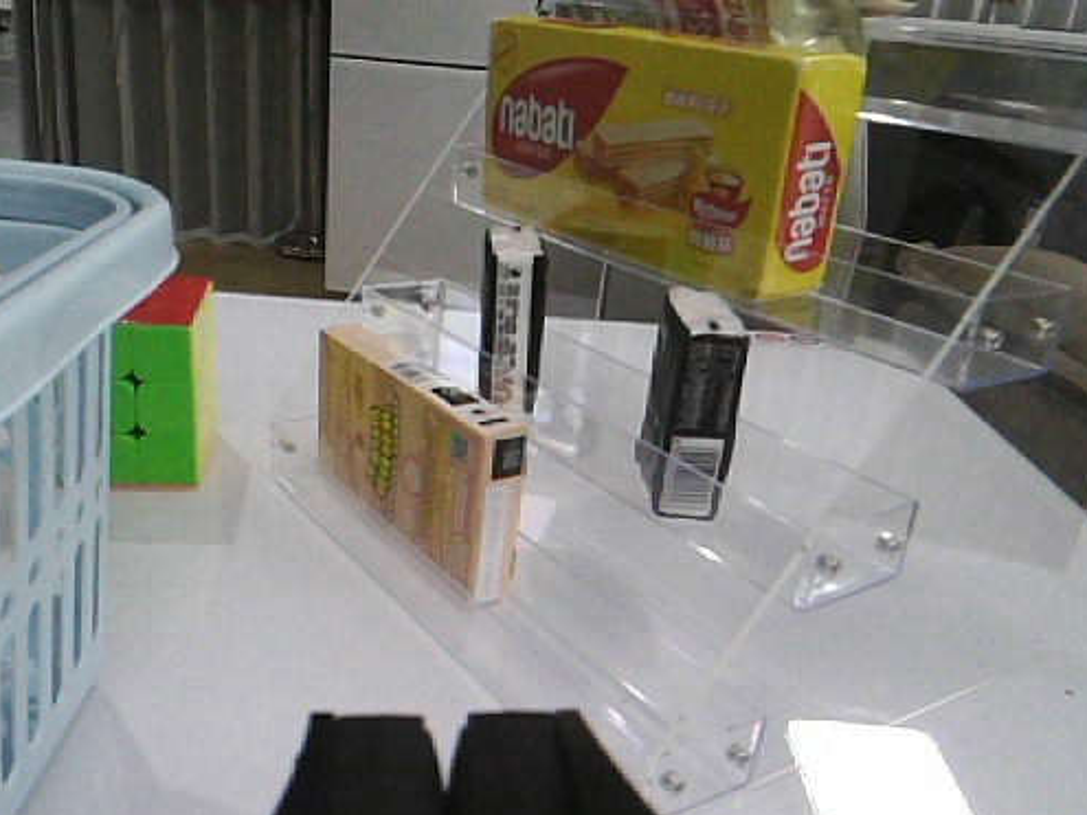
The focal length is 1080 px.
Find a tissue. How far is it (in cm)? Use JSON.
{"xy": [699, 405], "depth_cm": 38.8}
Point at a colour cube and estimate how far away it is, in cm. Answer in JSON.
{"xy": [161, 385], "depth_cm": 54.0}
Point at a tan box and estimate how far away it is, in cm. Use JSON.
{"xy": [416, 460], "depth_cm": 49.0}
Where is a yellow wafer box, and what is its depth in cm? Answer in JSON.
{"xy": [675, 146], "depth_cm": 44.4}
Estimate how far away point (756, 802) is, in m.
0.384
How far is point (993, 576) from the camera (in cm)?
54.9
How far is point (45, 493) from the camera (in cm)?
30.8
